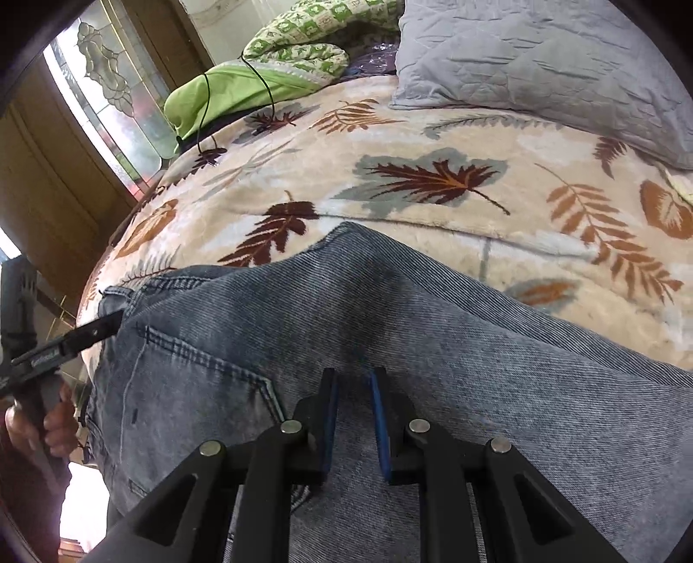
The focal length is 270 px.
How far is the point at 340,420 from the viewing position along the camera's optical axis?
4.46 inches

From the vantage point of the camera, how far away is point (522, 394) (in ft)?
0.322

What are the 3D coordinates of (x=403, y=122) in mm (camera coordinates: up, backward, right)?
(247, -293, 71)

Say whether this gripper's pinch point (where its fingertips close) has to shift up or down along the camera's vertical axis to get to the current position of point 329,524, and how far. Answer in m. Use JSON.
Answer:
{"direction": "down", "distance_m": 0.064}

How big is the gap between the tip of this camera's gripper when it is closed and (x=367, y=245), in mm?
69

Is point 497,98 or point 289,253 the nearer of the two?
point 289,253

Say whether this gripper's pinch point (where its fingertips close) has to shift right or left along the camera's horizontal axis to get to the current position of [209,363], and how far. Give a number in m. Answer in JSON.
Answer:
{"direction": "left", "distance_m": 0.076}

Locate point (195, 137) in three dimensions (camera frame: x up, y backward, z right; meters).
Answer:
(0.367, -0.420, -0.337)

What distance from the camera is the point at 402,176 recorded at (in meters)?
0.220

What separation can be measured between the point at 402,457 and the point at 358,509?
0.182 feet

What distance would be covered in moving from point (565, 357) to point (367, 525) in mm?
123

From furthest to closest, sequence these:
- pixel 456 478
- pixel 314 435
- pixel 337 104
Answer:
pixel 337 104, pixel 314 435, pixel 456 478

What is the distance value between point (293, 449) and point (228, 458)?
20 mm

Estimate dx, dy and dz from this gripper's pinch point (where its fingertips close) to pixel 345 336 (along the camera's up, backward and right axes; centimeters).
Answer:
(2.2, 0.5, -0.4)

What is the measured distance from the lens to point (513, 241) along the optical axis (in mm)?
155

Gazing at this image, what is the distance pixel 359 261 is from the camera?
13.4 centimetres

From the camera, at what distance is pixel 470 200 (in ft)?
0.607

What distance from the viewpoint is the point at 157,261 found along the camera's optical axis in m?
0.256

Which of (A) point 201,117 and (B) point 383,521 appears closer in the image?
(B) point 383,521

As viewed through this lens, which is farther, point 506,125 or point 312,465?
point 506,125

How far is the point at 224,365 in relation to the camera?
0.411 feet

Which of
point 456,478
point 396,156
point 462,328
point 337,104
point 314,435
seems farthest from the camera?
point 337,104

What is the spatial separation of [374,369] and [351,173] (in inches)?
7.98

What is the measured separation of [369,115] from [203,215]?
280 mm

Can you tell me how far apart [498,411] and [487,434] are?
11mm

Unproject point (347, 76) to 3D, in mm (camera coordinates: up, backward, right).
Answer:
(492, -415, -8)

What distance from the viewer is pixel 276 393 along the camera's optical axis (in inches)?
4.80
